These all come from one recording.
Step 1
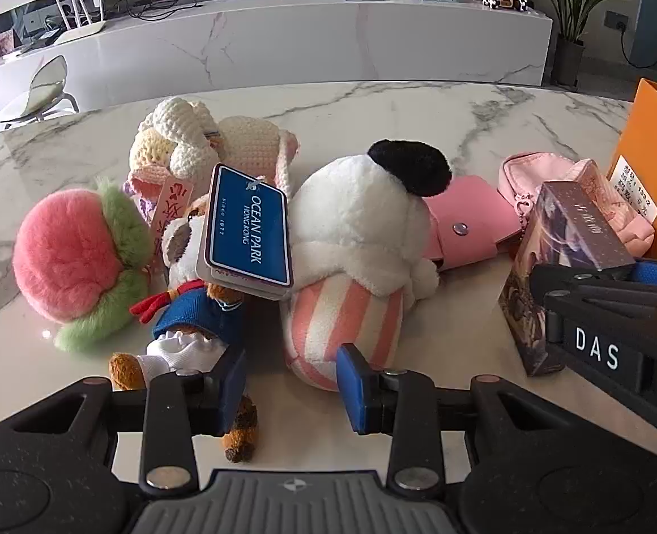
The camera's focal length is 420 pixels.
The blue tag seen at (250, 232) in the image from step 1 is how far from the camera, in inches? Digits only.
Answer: 7.2
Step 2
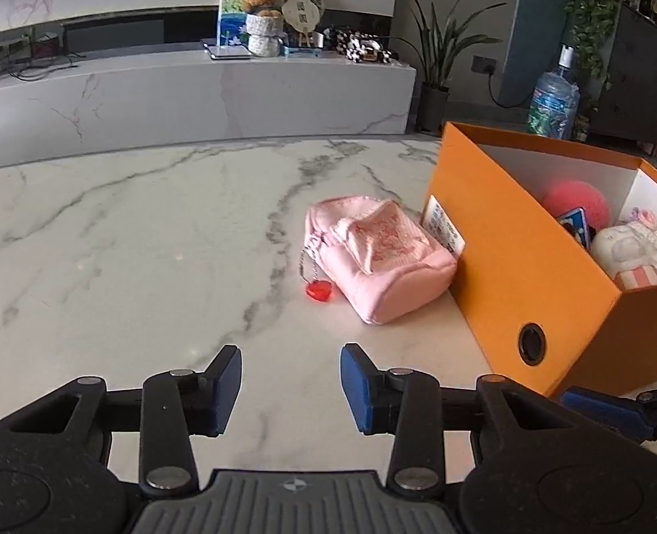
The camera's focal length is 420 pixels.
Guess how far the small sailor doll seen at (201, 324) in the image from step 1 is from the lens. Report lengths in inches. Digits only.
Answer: 6.9
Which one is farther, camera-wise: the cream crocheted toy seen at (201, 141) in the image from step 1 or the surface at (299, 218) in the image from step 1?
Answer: cream crocheted toy seen at (201, 141) in the image from step 1
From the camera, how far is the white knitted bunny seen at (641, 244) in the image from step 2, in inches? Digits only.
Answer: 10.4
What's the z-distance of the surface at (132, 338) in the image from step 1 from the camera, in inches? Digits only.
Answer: 9.0
